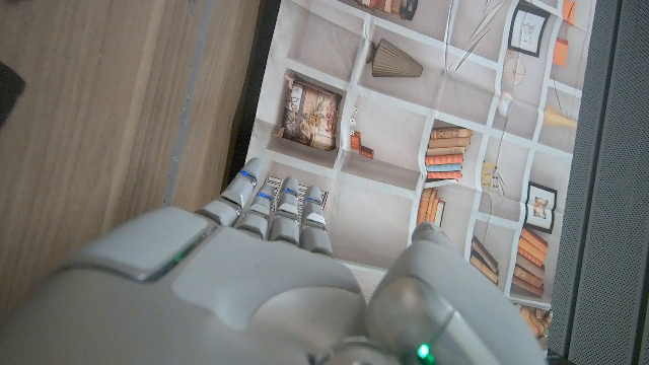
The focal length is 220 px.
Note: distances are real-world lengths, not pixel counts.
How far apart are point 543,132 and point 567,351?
1.100m

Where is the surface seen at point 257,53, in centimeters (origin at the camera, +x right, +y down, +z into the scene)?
(-13.3, -26.3, 47.4)

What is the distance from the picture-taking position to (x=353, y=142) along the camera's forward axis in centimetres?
49.0

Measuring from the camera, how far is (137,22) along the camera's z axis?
155 millimetres

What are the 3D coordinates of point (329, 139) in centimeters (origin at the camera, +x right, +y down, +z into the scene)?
(1.9, -9.4, 47.2)

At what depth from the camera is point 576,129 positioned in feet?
1.956

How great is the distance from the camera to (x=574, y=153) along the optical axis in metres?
1.147

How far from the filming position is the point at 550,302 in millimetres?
592

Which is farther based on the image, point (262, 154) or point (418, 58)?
point (418, 58)

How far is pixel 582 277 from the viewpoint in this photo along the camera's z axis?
3.380ft

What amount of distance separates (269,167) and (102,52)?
32.3 centimetres

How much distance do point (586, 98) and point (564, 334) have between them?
1053 millimetres

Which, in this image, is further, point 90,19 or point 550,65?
point 550,65

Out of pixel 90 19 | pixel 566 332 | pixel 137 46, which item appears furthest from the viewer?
pixel 566 332

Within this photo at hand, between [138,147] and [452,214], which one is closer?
[138,147]

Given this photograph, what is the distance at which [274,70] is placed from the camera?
0.456 m

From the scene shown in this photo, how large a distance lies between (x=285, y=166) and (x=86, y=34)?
13.51 inches

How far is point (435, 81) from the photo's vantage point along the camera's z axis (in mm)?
527

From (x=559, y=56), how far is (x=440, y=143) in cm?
39.8

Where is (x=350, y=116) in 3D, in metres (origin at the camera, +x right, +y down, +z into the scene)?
(0.067, -0.148, 0.500)

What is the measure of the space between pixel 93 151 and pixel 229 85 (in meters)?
0.276

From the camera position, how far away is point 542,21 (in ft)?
1.875

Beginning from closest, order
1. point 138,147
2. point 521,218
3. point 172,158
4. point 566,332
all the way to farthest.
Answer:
point 138,147 < point 172,158 < point 521,218 < point 566,332
